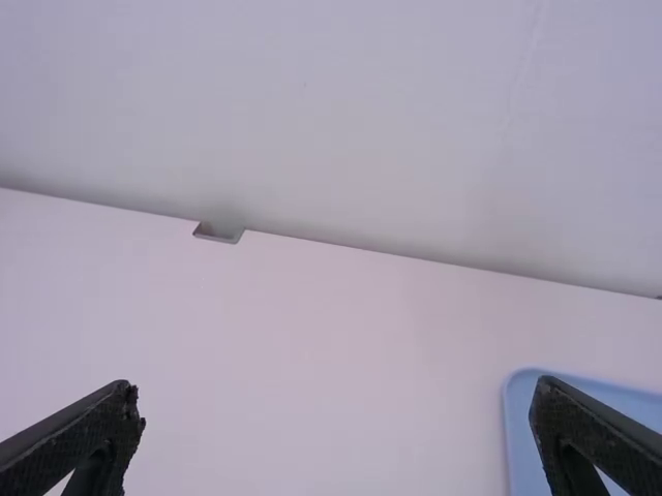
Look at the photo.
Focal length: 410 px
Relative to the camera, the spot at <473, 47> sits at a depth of 361 mm.
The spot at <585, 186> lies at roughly 426 mm from the camera.
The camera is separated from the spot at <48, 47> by 457 mm.
